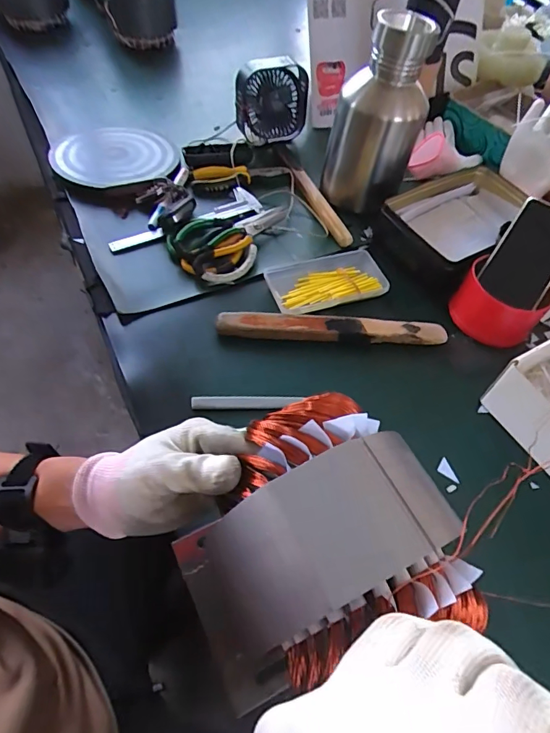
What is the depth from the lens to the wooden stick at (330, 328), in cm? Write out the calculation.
Edge pixels: (216, 324), (447, 332)
Physical size across the view ≈ 27.9 cm
Size in pixels = √((447 − 216)² + (332 − 324)²) = 231 px
Focal length ≈ 450 px
Depth = focal length × physical size ÷ size in pixels = 450 × 27.9 ÷ 231 = 54.4 cm
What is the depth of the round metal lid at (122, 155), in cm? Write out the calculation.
Edge pixels: (51, 167), (175, 146)
Physical size across the view ≈ 20.0 cm
Size in pixels = √((175 − 51)² + (167 − 146)²) = 126 px
Depth = focal length × physical size ÷ size in pixels = 450 × 20.0 ÷ 126 = 71.4 cm
